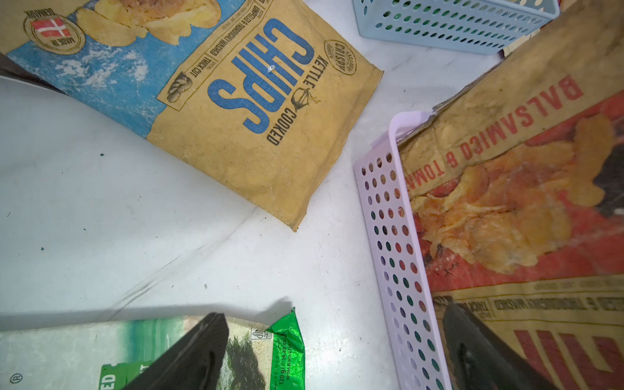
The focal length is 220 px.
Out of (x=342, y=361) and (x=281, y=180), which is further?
(x=342, y=361)

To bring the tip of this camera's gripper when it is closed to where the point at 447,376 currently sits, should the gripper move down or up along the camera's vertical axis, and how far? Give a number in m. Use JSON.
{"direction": "down", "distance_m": 0.073}

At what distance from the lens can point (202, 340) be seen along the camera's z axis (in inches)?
3.06

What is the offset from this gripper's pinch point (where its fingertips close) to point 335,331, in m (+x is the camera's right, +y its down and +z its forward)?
(0.013, 0.075, 0.122)

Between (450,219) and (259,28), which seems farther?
(259,28)

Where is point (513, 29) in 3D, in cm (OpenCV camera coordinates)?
(26.6, -21.7, 30.4)

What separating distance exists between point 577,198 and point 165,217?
10.63 inches

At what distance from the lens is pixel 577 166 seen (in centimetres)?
11.6

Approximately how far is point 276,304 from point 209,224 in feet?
0.293

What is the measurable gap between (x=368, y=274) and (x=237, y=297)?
0.133m

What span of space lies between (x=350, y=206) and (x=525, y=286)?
14.6 centimetres

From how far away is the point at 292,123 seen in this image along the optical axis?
0.677 ft

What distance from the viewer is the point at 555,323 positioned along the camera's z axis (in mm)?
123

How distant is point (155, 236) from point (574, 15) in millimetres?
293

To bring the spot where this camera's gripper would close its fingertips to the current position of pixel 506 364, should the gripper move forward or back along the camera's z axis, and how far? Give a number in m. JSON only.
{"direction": "back", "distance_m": 0.034}

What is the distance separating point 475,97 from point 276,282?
212 millimetres

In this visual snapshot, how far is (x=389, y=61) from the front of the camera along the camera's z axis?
0.285 m

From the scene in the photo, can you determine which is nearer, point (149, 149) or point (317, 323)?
point (149, 149)

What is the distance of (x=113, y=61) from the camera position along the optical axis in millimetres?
162

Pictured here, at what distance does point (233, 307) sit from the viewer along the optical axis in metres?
0.187

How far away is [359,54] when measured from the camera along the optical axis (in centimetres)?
25.7

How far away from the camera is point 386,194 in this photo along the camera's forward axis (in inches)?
7.69

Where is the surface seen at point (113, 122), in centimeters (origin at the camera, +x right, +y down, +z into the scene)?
(-16.4, -5.4, 17.2)

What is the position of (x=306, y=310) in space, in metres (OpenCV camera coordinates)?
(-0.015, 0.102, 0.209)

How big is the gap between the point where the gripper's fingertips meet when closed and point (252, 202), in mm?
116
